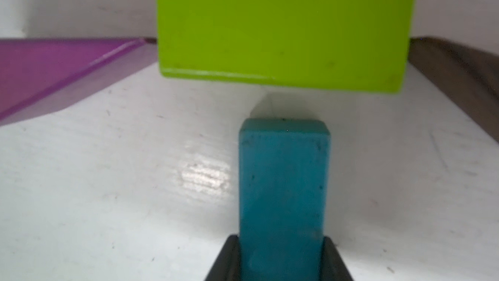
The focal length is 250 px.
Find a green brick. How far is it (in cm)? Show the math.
Pixel: (296, 17)
Edge pixels: (157, 8), (409, 24)
Size in pixels = √((409 − 157)² + (24 − 8)²) = 253 px
True size ≈ 6.1 cm
Depth = focal length × true size ÷ size in pixels = 250 × 6.1 ÷ 253 = 6.0 cm
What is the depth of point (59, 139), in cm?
9.8
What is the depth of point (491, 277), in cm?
10.3
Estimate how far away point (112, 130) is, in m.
0.097
